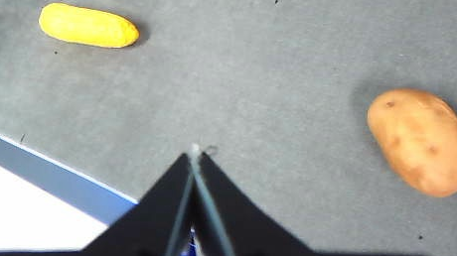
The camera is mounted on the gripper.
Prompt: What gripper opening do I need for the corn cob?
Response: 0.043 metres

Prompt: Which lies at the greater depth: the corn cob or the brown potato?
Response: The corn cob

